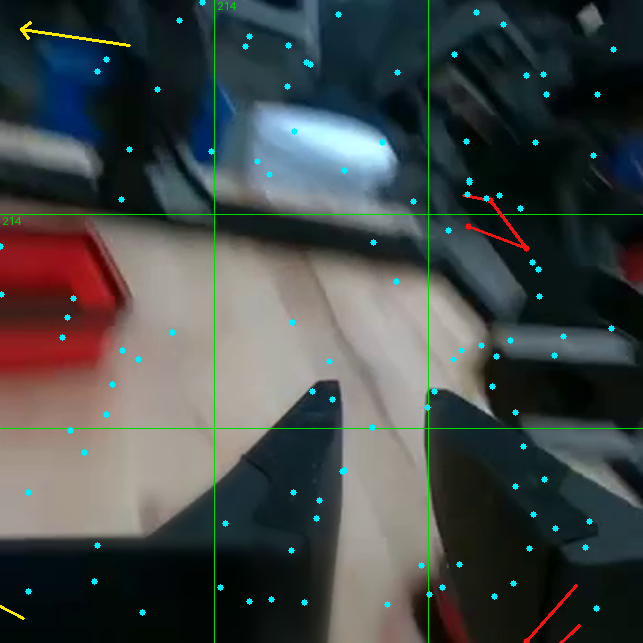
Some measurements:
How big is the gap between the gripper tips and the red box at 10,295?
It measures 37.8 cm.
